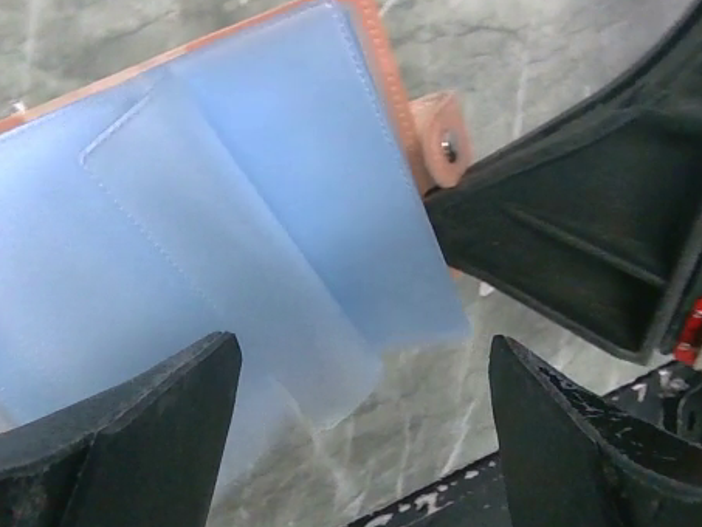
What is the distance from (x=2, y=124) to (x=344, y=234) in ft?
0.303

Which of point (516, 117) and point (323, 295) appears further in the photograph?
point (516, 117)

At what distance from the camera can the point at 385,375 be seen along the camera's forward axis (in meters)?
0.215

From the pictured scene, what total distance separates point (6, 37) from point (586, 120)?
14.1cm

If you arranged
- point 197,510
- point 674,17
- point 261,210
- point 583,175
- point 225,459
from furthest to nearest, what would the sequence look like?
point 674,17 > point 225,459 > point 261,210 > point 583,175 > point 197,510

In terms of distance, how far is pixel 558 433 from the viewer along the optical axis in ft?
0.294

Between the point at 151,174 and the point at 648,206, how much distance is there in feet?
0.404

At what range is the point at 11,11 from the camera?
149 millimetres

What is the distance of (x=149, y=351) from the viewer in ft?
0.543

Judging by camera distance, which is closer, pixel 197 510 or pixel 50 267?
pixel 197 510

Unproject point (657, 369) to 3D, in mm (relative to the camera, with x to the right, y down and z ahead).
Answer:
(149, 51, 284)

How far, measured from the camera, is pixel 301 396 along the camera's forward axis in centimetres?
20.0

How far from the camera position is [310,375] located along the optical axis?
198mm

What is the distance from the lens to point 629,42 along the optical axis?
23.8 centimetres

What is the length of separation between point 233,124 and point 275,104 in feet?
0.041

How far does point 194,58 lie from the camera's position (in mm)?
162

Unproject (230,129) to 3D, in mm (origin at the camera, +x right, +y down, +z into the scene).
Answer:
(-32, -36, 165)

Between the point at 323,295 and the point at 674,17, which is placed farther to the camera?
the point at 674,17

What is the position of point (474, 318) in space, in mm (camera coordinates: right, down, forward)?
(47, 21, 228)

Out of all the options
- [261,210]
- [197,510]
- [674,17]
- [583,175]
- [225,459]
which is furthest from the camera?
[674,17]

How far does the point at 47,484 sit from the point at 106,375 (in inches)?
3.94

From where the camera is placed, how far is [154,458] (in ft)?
0.318

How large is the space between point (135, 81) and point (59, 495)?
0.117m
